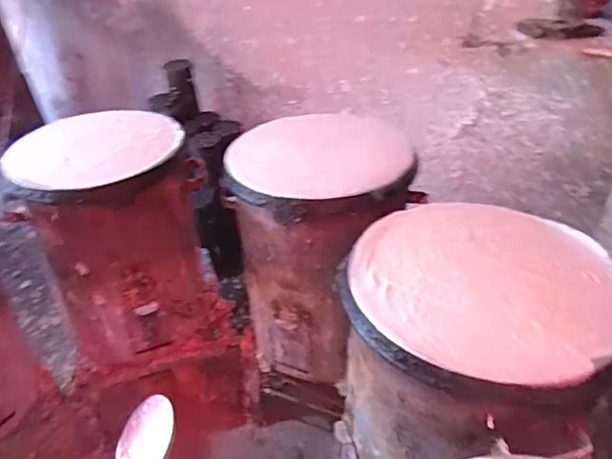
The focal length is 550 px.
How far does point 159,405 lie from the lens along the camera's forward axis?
1.948 ft

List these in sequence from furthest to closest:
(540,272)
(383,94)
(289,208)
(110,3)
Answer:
(110,3)
(383,94)
(289,208)
(540,272)

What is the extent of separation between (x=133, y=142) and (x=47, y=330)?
1.006 meters

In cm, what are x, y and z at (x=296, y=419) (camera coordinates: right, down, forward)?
(-2.7, 52.5, 153.2)

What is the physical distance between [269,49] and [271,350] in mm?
979

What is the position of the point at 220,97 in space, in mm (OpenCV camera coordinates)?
(-304, -465, 1940)

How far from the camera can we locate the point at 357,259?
864 mm

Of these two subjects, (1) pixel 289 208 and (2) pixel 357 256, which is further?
(1) pixel 289 208

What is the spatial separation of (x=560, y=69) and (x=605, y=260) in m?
0.704

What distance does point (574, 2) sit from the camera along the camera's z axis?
1.258 m

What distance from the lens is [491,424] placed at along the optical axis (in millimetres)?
709

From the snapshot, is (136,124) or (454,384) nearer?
(454,384)

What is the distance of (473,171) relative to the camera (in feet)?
5.244

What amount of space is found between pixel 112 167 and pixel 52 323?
1038mm

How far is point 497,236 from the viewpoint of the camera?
2.993 feet

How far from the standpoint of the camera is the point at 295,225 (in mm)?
1039

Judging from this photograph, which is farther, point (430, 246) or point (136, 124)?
point (136, 124)

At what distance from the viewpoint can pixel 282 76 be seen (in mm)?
1788

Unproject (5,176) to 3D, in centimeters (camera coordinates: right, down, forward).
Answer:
(-60.2, -10.5, 107.5)

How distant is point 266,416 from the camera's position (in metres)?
1.542

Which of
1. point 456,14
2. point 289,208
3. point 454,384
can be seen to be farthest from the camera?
point 456,14

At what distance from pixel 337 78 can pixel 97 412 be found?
1.190m

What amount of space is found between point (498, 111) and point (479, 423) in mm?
992
